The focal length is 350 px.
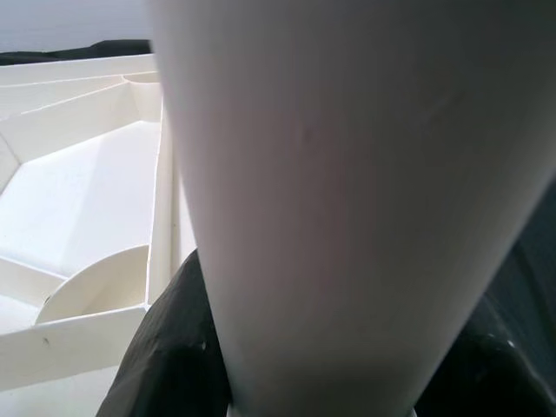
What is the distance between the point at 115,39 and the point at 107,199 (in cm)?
31.9

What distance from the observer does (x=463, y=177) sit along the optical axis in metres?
0.047

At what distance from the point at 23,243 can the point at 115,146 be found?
10.3 cm

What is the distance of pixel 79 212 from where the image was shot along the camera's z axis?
0.681 ft

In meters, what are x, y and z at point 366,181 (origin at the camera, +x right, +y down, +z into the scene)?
(0.012, -0.003, 0.047)

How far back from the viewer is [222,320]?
61mm

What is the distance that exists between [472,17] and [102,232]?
196 millimetres

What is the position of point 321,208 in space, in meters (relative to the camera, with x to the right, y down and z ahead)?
(0.006, 0.001, 0.050)

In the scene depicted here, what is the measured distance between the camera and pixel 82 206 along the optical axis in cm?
21.3

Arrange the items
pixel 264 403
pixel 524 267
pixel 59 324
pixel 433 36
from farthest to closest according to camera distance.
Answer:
pixel 524 267 → pixel 59 324 → pixel 264 403 → pixel 433 36

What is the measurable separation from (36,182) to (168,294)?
0.748ft

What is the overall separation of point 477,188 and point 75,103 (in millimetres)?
300

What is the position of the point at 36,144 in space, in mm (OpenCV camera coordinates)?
(-183, -45, 265)

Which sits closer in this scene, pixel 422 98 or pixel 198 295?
pixel 422 98

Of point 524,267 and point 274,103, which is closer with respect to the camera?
point 274,103

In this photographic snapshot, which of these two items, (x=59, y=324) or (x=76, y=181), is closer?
(x=59, y=324)

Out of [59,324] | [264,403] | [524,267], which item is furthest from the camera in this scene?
[524,267]

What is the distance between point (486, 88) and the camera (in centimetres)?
4.1

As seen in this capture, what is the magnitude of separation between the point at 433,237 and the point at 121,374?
0.054 metres

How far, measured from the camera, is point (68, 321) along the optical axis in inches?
4.88

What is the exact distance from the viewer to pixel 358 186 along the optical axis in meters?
0.048

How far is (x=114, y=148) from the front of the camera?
0.264m

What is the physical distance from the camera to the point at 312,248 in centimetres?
5.4
